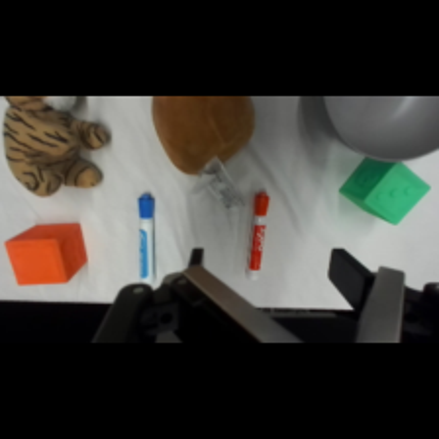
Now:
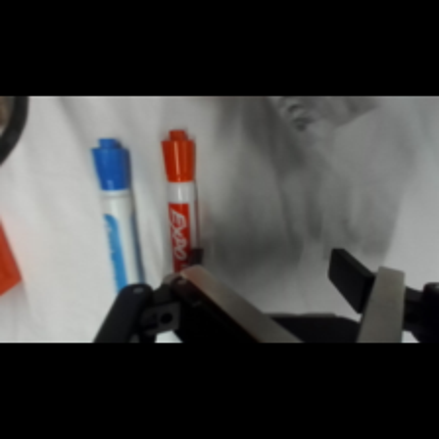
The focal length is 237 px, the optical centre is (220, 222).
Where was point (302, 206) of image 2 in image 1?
[239, 229]
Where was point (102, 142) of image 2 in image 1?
[143, 194]
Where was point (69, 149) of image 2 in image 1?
[124, 196]
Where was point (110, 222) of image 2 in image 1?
[142, 232]
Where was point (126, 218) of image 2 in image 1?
[150, 231]
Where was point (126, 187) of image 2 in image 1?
[151, 216]
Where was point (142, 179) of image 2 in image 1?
[159, 212]
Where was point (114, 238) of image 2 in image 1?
[143, 241]
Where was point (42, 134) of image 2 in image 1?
[111, 188]
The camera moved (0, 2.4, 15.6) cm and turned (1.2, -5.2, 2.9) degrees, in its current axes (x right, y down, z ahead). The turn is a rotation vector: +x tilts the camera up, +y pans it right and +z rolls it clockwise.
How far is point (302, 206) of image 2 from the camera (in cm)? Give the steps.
Same point in image 1: (239, 229)
Lens distortion: small
Corrected for the turn = (239, 229) rotated by (-1.2, 5.2, -2.9) degrees = (261, 233)
Shift in x = 261 − 302 = -41 px
Pixels from centre = 261 − 220 = 41 px
Depth = (focal length × move right − pixels from centre × move ahead) / shift = (237 × 0 − 41 × 15.6) / (-41) = (0 − 639.6) / (-41) = -639.6 / (-41) = 15.6 cm
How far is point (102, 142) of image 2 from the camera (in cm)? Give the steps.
Same point in image 1: (143, 194)
Lens distortion: small
Corrected for the turn = (143, 194) rotated by (-1.2, 5.2, -2.9) degrees = (165, 203)
Shift in x = 165 − 102 = 63 px
Pixels from centre = 165 − 220 = -55 px
Depth = (focal length × move right − pixels from centre × move ahead) / shift = (237 × 0 − (-55) × 15.6) / 63 = (0 − (-858)) / 63 = 858 / 63 = 13.6 cm
